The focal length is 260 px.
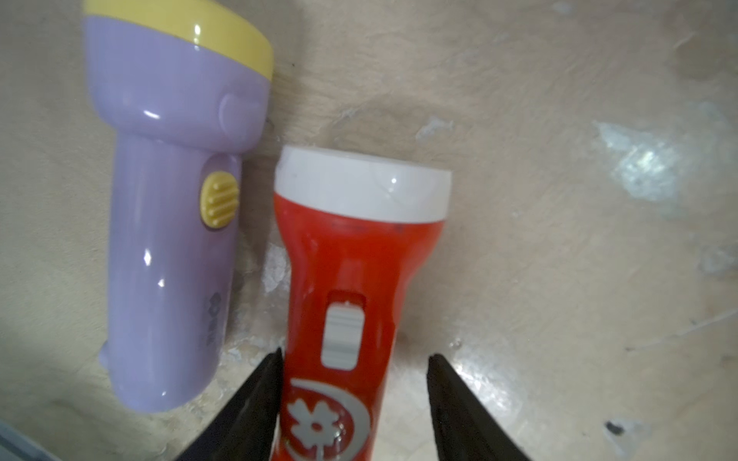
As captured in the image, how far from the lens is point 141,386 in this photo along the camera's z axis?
83 mm

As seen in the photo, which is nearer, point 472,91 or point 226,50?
point 226,50

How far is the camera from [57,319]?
128mm

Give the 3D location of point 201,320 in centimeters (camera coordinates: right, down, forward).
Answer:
(-5.2, 3.0, 8.6)

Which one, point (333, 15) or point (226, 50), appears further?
point (333, 15)

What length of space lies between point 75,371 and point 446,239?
0.629 feet

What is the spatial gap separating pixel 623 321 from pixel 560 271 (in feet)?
0.09

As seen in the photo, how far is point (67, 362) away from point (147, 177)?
0.440ft

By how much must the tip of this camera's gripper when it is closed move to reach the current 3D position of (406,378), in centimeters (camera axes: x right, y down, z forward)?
(2.0, 1.1, 1.3)

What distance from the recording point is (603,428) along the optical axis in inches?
3.98

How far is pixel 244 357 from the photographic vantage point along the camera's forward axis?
116mm

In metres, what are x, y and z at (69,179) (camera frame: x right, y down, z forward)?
(-0.130, -0.019, 0.116)

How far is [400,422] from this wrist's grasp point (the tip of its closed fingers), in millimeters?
39

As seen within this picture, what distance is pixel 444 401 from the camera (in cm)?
7.8

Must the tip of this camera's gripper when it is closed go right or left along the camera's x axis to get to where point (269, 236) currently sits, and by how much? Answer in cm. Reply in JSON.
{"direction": "left", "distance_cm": 3.7}

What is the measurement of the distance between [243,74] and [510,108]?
8.7 cm

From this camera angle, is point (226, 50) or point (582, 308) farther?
point (582, 308)

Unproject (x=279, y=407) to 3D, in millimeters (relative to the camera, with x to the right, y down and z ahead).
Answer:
(-27, 59, 88)

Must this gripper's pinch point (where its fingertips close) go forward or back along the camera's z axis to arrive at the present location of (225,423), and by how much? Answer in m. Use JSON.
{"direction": "back", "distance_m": 0.032}

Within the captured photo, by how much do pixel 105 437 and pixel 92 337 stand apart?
2.09 inches

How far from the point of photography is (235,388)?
119mm

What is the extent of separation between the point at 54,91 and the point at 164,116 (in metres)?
0.10

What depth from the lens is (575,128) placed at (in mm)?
88

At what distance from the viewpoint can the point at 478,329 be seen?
4.02 inches

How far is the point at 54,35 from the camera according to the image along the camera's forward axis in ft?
0.35
